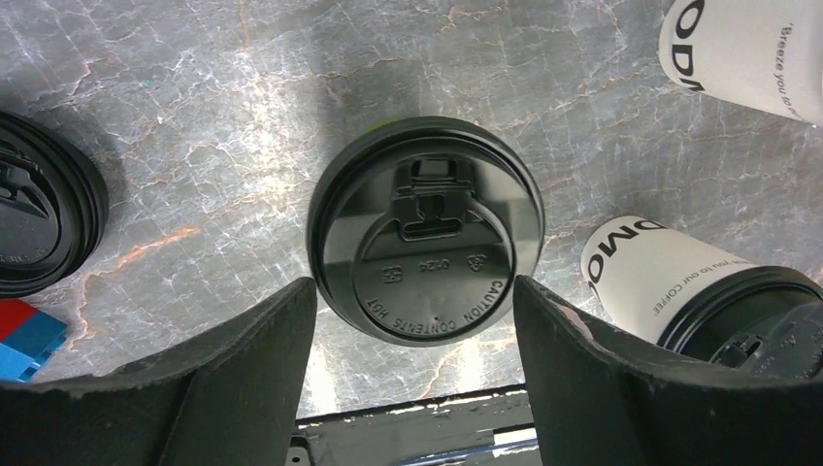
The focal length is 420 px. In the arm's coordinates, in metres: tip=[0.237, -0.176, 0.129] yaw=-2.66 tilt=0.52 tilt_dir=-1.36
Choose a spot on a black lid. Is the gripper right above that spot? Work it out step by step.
Black lid: at (424, 238)
Spot straight below the gripper: (412, 286)
Offset right in the image ≈ 0.003 m
Offset up in the image ≈ 0.021 m
Image right, in the arm's axes = (cos(yaw), sin(yaw)) = (cos(-2.66), sin(-2.66)) = (-0.886, -0.463)
Image up, in the arm's axes = (-sin(yaw), cos(yaw)) = (0.463, -0.886)
Move = offset right * image right + offset up * image up = 0.003 * (-0.886, -0.463) + 0.021 * (0.463, -0.886) = (0.007, -0.020) m
Goal = tip + move = (0.237, -0.176) + (0.007, -0.020) = (0.244, -0.196) m
Length of the move = sqrt(0.007^2 + (-0.020)^2) = 0.021 m
Lined up (within 0.02 m)? 0.021 >= 0.02, so no
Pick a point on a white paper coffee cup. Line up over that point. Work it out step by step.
White paper coffee cup: at (741, 46)
Spot straight below the gripper: (412, 286)
Offset right in the image ≈ 0.158 m
Offset up in the image ≈ 0.081 m
Image right, in the arm's axes = (cos(yaw), sin(yaw)) = (cos(-2.66), sin(-2.66)) = (-0.886, -0.463)
Image up, in the arm's axes = (-sin(yaw), cos(yaw)) = (0.463, -0.886)
Move = offset right * image right + offset up * image up = 0.158 * (-0.886, -0.463) + 0.081 * (0.463, -0.886) = (-0.102, -0.145) m
Goal = tip + move = (0.237, -0.176) + (-0.102, -0.145) = (0.135, -0.321) m
Length of the move = sqrt((-0.102)^2 + (-0.145)^2) = 0.177 m
Already lined up (within 0.02 m)? 0.177 >= 0.02, so no
